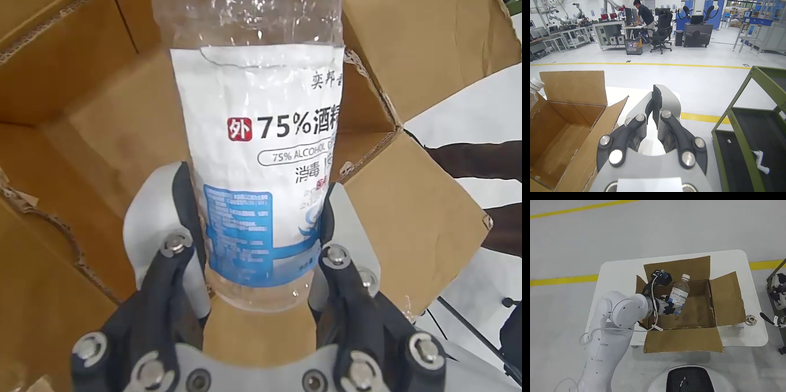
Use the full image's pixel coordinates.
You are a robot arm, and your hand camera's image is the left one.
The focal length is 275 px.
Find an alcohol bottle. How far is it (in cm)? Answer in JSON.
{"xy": [251, 55], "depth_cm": 7.6}
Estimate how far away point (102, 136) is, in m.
0.326
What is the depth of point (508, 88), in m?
1.375
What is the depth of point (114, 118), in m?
0.328
